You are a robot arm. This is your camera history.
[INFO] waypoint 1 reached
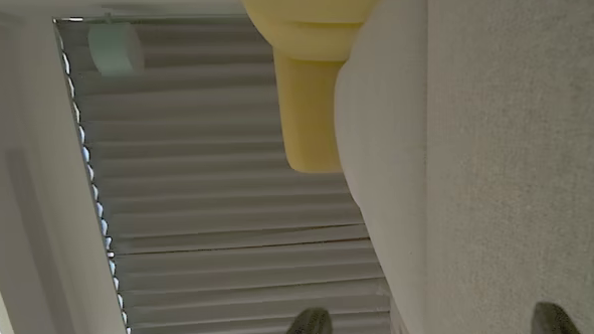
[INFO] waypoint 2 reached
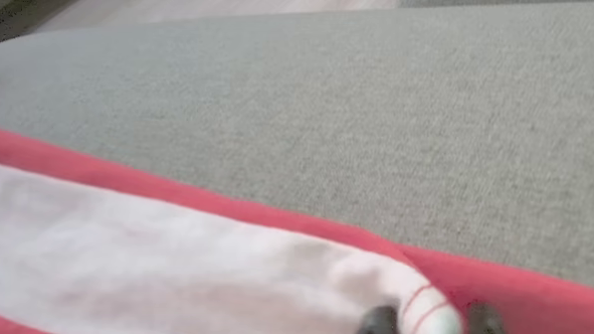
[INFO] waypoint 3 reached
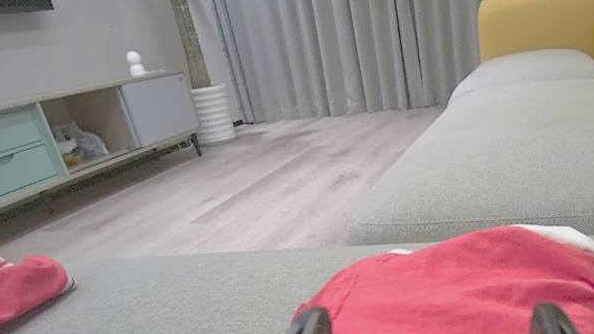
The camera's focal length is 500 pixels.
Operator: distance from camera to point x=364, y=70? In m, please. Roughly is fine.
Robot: 3.9
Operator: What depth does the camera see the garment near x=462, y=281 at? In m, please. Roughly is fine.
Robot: 0.3
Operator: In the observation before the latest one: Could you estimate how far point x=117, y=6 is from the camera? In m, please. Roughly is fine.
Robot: 2.0
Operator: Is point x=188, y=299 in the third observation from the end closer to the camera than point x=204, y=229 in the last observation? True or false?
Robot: False
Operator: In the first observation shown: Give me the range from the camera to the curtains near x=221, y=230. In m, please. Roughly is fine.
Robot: 3.9
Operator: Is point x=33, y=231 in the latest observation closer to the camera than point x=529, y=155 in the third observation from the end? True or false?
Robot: False
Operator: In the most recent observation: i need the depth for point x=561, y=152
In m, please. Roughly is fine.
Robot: 0.7
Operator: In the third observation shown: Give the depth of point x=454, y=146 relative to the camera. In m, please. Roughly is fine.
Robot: 0.8
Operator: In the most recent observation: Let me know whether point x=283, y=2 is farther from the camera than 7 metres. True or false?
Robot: False
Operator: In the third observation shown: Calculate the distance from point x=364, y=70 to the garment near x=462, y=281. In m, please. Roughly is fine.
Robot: 3.7
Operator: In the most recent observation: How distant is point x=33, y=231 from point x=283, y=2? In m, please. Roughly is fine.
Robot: 2.4
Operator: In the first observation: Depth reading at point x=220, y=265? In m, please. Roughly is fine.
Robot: 4.0
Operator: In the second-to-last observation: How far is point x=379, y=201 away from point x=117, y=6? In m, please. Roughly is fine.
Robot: 2.0
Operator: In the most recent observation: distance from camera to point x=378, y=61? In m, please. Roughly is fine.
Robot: 3.8
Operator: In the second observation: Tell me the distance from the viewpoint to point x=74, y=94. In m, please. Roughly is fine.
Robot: 0.3
